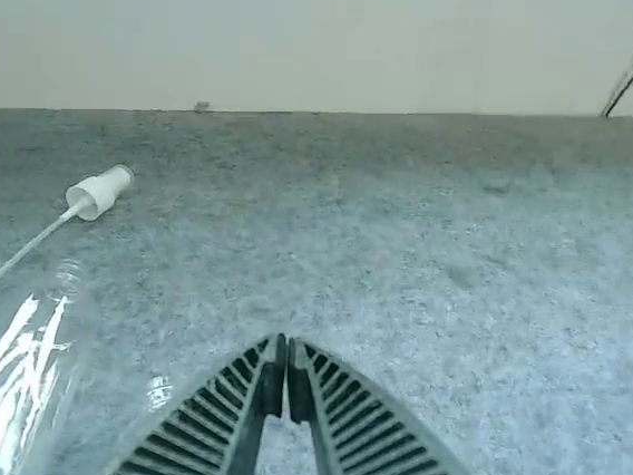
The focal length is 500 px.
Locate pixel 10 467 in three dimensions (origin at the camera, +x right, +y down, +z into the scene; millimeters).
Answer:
(-119, 90, 195)

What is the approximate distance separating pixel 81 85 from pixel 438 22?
11.65 inches

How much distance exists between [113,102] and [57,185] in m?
0.116

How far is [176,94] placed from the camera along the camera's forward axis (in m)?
0.429

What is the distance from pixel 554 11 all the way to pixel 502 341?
316 mm

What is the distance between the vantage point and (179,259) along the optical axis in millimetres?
293

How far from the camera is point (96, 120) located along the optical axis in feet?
1.340

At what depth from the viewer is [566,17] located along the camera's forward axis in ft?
1.429

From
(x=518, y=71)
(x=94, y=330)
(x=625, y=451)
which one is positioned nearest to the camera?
(x=625, y=451)

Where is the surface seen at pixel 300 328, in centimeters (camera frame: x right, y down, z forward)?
(-0.8, 4.7, 26.0)

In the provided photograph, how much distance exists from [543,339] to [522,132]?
0.256m

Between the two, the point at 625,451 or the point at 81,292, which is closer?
the point at 625,451

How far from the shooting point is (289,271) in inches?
11.55

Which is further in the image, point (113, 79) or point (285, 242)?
point (113, 79)

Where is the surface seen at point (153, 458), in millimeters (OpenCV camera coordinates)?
(-27, 37, 84)

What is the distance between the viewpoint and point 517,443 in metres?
0.219

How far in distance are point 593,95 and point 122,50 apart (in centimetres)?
43.2

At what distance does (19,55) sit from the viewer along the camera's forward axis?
39.1 centimetres

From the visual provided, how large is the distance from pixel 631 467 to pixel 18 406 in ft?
0.869

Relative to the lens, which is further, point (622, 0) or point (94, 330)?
point (622, 0)

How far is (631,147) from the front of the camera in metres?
0.461

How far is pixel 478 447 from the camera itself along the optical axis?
0.216 meters

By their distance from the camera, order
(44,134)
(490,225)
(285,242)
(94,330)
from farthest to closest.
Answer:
1. (44,134)
2. (490,225)
3. (285,242)
4. (94,330)
